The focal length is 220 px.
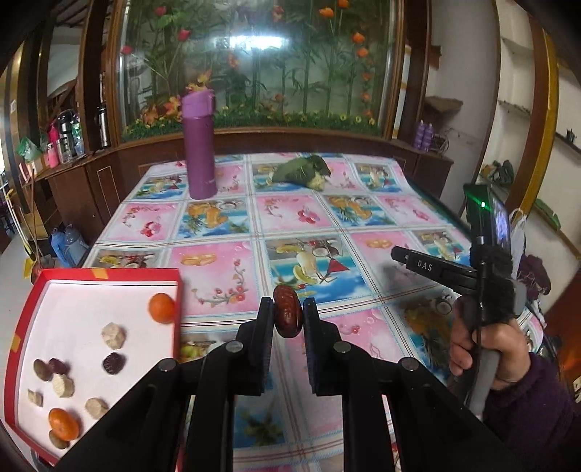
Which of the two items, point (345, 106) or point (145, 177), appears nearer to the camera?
point (145, 177)

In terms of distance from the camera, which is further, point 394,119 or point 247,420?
point 394,119

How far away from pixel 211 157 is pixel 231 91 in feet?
3.294

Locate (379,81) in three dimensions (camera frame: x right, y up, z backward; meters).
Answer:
(0.629, 1.128, -1.137)

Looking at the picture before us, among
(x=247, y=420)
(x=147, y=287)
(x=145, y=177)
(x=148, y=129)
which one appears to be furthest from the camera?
(x=148, y=129)

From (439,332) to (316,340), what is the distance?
0.249m

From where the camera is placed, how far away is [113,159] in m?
1.013

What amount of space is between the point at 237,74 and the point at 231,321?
133.8cm

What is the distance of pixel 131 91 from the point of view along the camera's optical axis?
0.873 metres

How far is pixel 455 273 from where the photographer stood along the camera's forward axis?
0.147 meters

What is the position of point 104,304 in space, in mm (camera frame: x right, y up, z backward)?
(-236, -75, -209)

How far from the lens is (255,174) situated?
53.9 cm

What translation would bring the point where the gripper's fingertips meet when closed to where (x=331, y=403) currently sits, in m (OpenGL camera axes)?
(0.041, -0.113, -0.038)

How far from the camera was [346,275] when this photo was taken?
30.4cm

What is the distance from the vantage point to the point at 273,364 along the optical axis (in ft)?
0.655

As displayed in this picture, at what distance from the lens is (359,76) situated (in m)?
1.118

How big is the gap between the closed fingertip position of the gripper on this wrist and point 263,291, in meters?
0.147

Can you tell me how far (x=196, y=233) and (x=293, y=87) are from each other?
1.233 meters

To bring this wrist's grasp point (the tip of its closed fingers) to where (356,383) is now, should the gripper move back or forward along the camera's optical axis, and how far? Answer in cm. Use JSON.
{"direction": "back", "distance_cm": 7.1}

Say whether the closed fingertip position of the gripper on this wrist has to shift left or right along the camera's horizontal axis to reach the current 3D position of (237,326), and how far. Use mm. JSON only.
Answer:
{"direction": "left", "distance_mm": 56}

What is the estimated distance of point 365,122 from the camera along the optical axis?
1285 mm

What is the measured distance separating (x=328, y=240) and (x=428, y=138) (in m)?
1.460

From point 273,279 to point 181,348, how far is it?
0.145 metres

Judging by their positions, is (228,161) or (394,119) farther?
(394,119)

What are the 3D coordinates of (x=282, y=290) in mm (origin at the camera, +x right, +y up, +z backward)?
(-3, -27, -134)

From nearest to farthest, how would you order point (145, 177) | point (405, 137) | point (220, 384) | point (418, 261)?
point (220, 384), point (418, 261), point (145, 177), point (405, 137)

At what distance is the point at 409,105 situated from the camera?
1258 millimetres
